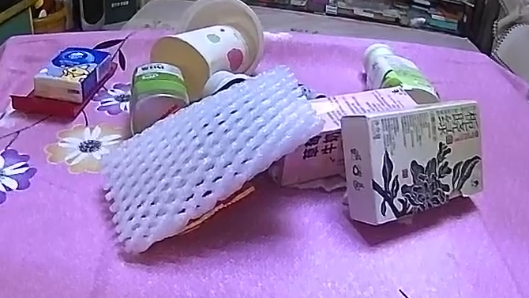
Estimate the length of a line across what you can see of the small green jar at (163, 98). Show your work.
True size ≈ 4.7 cm
Edges: (130, 98), (188, 98)
Size in pixels = 188 - 130 = 58 px
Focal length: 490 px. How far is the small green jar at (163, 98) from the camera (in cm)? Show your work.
Distance from the camera = focal length * true size / size in pixels = 490 * 4.7 / 58 = 39.7 cm
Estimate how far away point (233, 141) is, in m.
0.295
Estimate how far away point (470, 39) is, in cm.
223.3
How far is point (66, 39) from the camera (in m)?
0.547
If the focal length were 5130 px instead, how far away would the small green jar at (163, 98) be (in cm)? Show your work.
Distance from the camera = focal length * true size / size in pixels = 5130 * 4.7 / 58 = 415.7 cm
